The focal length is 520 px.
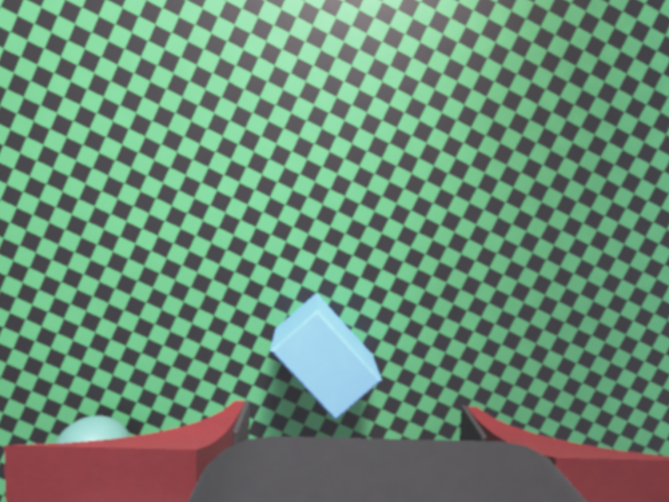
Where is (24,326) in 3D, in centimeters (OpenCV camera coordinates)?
(-17.0, 4.1, 28.8)

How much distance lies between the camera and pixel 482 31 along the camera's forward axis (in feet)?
0.920

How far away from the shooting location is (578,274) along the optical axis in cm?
29.9

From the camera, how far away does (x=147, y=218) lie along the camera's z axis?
0.284 m

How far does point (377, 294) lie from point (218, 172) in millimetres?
110

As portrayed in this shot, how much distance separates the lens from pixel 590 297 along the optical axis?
0.301 m

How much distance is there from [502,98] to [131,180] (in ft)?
0.676

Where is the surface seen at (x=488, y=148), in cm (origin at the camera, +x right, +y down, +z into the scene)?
(8.5, -5.6, 28.8)

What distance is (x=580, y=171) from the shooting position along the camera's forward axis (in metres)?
0.292

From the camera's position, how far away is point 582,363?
305 millimetres

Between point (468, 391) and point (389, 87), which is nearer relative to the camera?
point (389, 87)

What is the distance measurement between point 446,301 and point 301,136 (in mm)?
123

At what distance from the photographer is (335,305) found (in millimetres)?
294

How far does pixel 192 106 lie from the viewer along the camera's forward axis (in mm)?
278

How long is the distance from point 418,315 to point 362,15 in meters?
0.166
